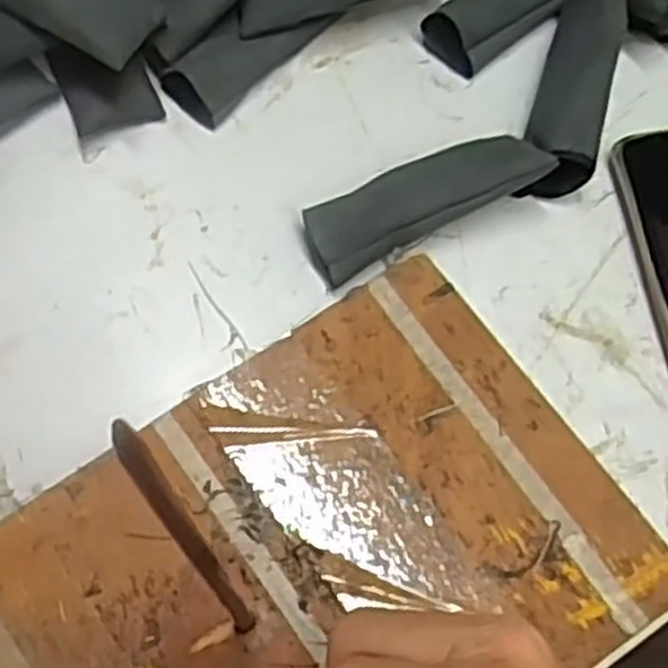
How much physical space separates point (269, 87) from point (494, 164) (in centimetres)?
11.7

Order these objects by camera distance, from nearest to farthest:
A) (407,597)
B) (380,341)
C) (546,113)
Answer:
(407,597) → (380,341) → (546,113)

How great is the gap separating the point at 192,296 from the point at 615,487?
0.194 meters

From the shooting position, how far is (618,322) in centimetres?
40.5

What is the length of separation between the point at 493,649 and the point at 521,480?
0.153 metres

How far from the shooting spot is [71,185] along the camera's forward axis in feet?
1.368

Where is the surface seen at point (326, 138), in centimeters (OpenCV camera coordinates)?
(-0.5, -8.9, 43.4)

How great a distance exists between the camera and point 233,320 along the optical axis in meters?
0.394

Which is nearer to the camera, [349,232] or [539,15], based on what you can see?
[349,232]

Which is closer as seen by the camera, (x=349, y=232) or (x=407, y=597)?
(x=407, y=597)

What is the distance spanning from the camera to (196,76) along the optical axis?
1.367 ft

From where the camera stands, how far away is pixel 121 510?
0.345 m

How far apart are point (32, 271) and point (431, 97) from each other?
0.203 meters

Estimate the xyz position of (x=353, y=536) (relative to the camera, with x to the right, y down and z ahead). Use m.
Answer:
(0.007, 0.080, 0.349)

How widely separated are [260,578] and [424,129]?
223 mm

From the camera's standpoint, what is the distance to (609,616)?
342 mm

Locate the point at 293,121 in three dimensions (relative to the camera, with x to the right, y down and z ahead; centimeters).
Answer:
(-2.0, -9.8, 43.7)

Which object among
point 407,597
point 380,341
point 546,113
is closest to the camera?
point 407,597

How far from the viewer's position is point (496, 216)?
42.7 centimetres

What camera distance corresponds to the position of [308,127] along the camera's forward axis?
0.436 metres

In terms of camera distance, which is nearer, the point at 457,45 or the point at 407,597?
the point at 407,597

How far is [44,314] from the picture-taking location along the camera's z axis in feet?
1.279

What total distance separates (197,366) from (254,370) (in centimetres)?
2.7
